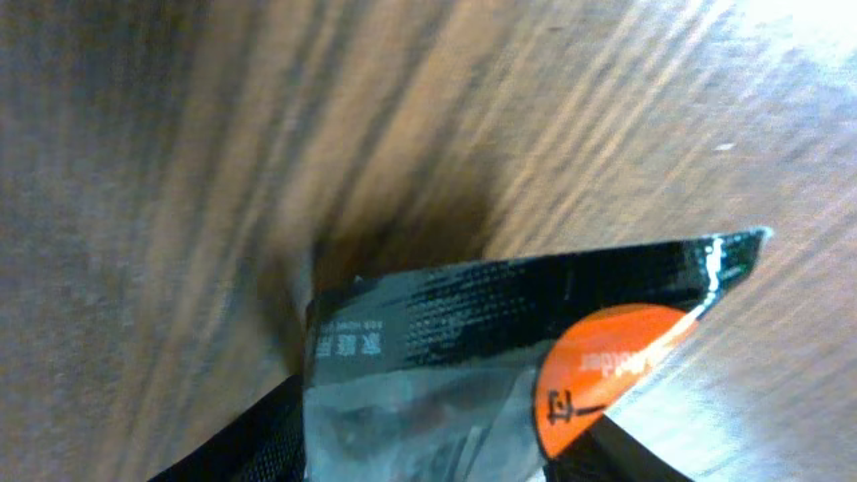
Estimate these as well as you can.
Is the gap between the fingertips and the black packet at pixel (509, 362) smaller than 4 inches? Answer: yep
